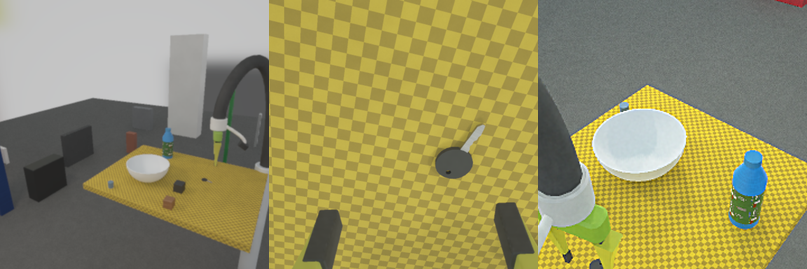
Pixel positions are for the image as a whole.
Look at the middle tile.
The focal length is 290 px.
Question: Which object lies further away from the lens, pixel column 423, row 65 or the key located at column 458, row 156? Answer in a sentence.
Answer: Between pixel column 423, row 65 and the key located at column 458, row 156, the object deeper in the scene is the key located at column 458, row 156.

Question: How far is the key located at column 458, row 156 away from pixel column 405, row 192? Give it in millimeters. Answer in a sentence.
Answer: Between the key located at column 458, row 156 and pixel column 405, row 192, the distance is 53 millimeters.

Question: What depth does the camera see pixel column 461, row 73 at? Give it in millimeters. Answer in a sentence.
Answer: From the viewpoint of this photo, pixel column 461, row 73 is 176 millimeters away.

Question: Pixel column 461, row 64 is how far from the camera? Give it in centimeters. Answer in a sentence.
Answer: In this image, the depth of pixel column 461, row 64 is roughly 17.3 centimeters.

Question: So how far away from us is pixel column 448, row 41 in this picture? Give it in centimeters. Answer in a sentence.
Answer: The distance from the camera to pixel column 448, row 41 is 16.6 centimeters.

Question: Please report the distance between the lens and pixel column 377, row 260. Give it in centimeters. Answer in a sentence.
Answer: Relative to the camera, pixel column 377, row 260 sits at a depth of 28.0 centimeters.

